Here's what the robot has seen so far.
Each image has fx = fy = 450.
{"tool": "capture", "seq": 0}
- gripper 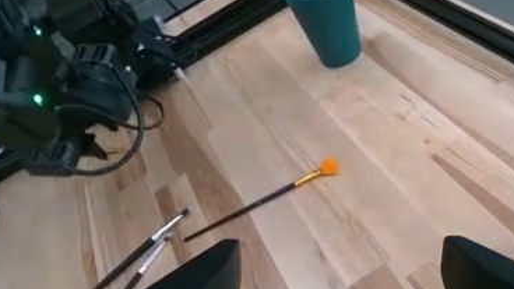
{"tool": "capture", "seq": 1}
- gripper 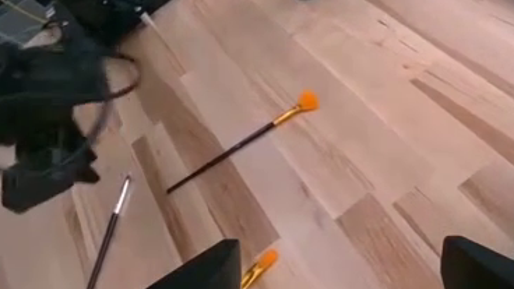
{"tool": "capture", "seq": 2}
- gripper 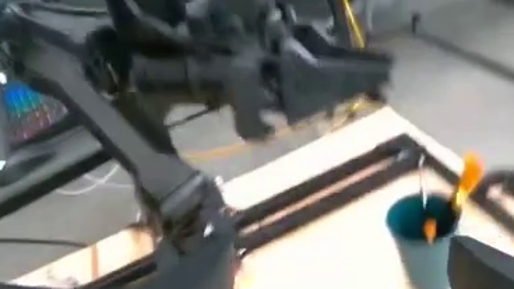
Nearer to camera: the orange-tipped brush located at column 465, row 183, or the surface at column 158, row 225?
The orange-tipped brush located at column 465, row 183.
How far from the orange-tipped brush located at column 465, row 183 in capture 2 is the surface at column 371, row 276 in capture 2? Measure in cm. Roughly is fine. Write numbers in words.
Nineteen centimetres.
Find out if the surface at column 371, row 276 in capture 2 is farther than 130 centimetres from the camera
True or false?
False.
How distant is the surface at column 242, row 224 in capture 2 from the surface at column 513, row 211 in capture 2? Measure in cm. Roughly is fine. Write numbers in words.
Thirty-eight centimetres.
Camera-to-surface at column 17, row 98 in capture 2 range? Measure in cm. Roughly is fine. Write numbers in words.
One hundred twenty-four centimetres.
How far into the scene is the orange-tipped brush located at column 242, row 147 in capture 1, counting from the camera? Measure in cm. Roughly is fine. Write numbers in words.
Forty-six centimetres.
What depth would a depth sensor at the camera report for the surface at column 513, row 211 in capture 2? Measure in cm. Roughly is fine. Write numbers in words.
Fifty-four centimetres.
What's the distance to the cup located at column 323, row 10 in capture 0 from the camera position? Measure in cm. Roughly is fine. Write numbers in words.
Fifty-one centimetres.
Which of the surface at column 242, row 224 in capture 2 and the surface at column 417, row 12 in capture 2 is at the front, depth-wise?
The surface at column 242, row 224 in capture 2.
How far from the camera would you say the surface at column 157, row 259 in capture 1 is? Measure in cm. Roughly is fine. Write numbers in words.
Forty-three centimetres.
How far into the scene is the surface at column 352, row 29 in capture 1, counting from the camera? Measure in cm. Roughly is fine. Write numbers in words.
Forty-nine centimetres.
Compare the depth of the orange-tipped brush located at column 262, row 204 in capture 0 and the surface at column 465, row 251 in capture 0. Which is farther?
The orange-tipped brush located at column 262, row 204 in capture 0.
